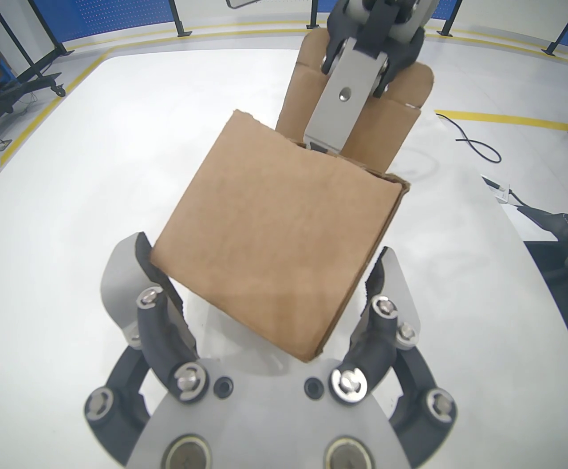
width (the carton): 8.9 centimeters
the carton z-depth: 9.5 centimeters
